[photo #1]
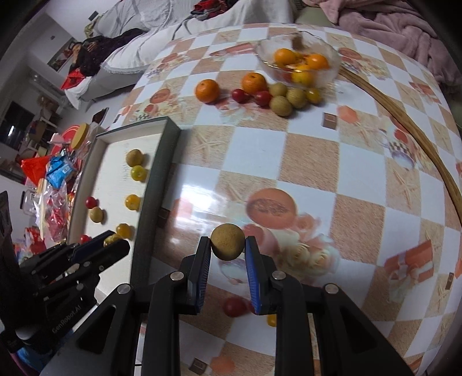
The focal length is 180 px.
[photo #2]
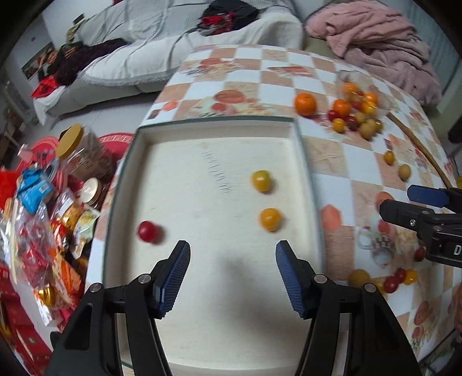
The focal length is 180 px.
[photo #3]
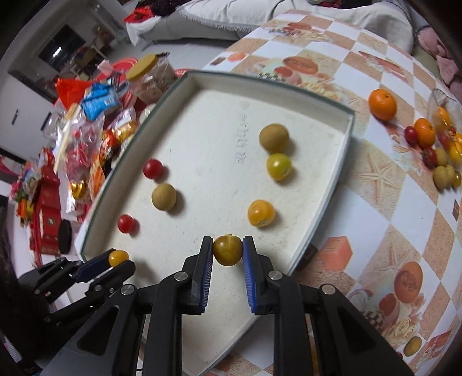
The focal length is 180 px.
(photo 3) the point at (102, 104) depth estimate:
421 millimeters
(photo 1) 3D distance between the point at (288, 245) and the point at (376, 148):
162 millimeters
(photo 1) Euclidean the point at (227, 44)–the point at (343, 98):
281 millimeters
